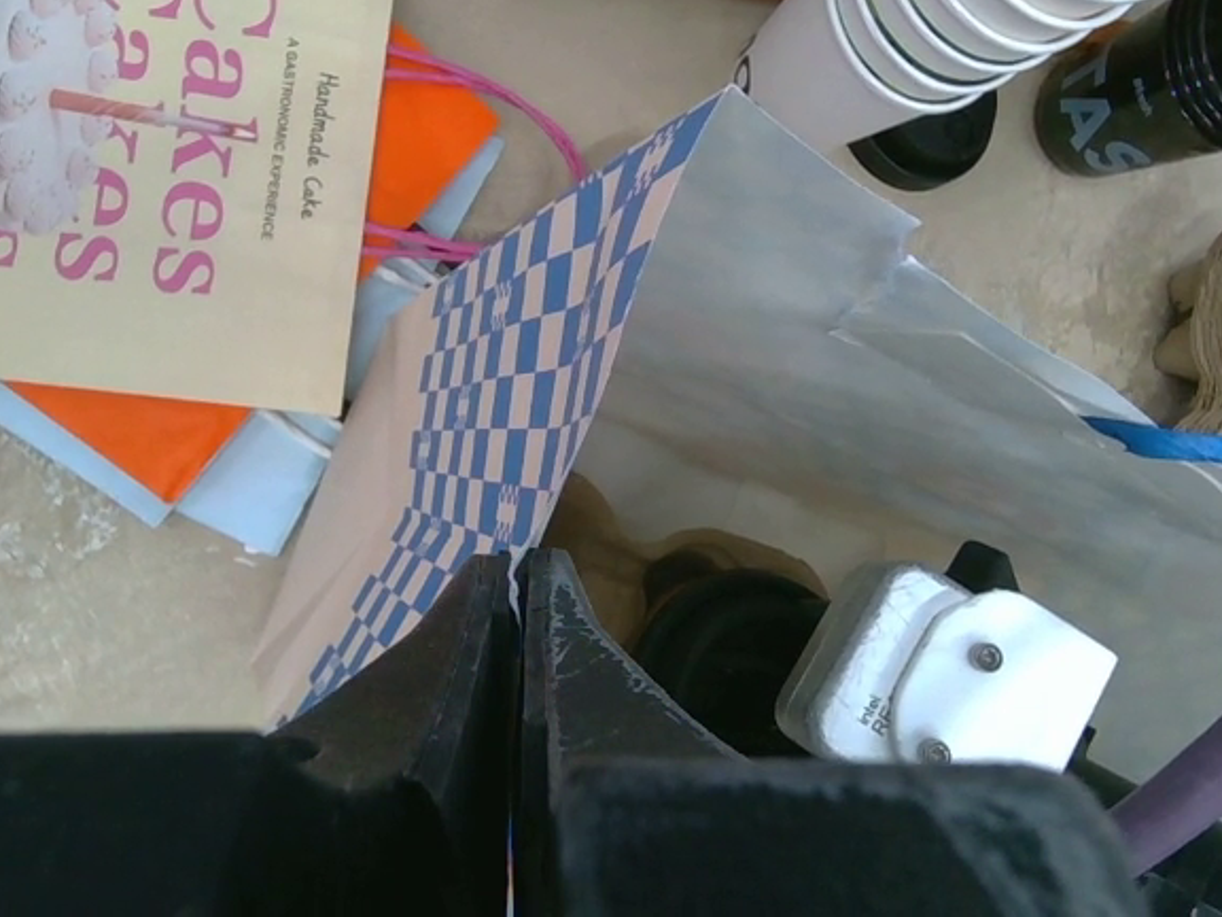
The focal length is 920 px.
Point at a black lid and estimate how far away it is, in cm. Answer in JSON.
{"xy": [921, 153], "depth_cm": 46.0}
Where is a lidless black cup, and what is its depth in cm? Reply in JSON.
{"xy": [1208, 79], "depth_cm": 40.5}
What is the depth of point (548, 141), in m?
0.421
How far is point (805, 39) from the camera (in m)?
0.367
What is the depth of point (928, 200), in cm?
48.6
